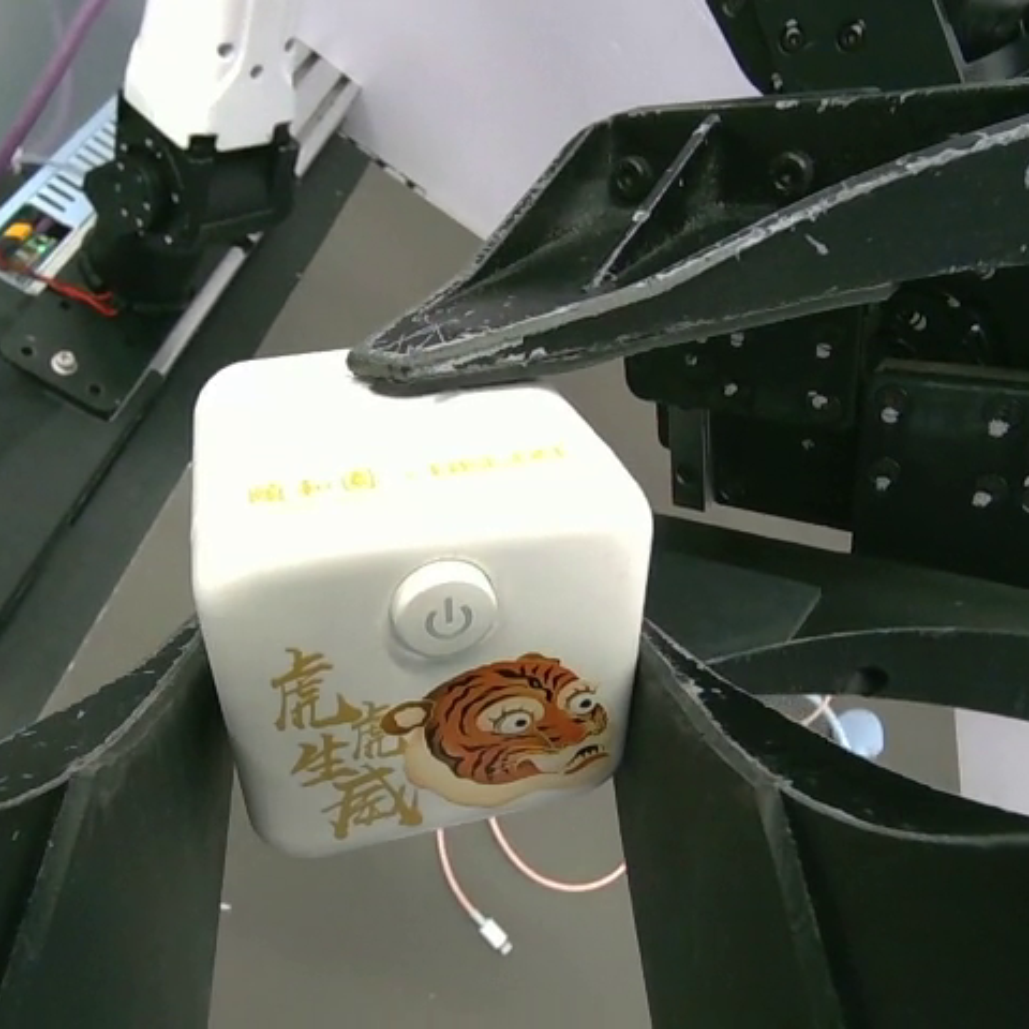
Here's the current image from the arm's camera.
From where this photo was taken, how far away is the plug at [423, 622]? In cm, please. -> approximately 9.7 cm
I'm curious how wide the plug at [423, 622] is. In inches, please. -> approximately 2.1 in
